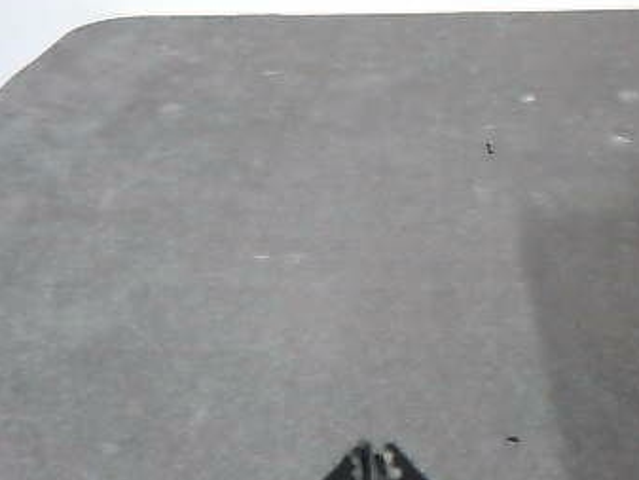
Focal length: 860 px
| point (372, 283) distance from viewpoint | 37.9 cm. |
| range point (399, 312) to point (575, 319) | 7.3 cm. |
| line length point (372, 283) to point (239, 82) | 28.4 cm. |
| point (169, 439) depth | 30.2 cm. |
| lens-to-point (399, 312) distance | 36.0 cm. |
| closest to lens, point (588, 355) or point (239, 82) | Point (588, 355). |
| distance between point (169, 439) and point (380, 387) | 7.8 cm. |
